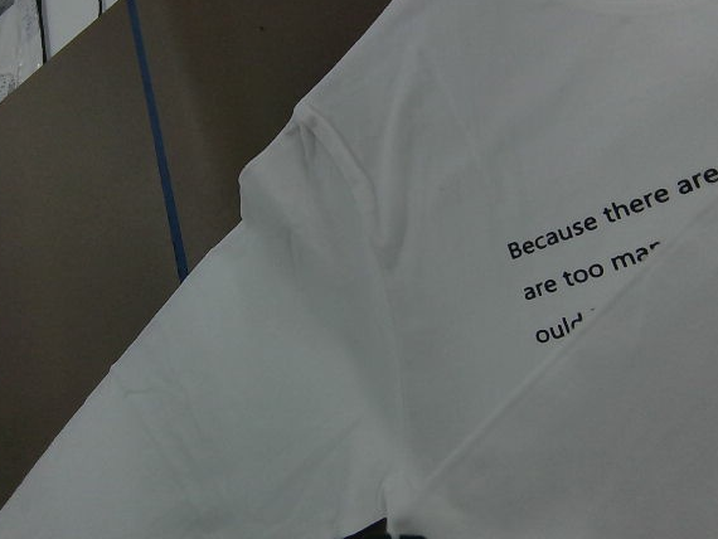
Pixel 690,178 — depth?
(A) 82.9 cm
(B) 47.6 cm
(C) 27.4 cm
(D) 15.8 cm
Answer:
(C)
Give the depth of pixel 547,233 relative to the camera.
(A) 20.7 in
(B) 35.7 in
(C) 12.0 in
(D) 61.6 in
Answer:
(C)
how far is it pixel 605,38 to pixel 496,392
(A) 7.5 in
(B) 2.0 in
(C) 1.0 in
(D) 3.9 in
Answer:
(A)
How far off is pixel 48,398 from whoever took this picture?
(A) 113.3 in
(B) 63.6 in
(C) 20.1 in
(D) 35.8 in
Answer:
(C)
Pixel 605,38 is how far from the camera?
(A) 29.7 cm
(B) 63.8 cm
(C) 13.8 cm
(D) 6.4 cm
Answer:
(A)
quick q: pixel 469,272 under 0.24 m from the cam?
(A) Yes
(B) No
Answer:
(B)
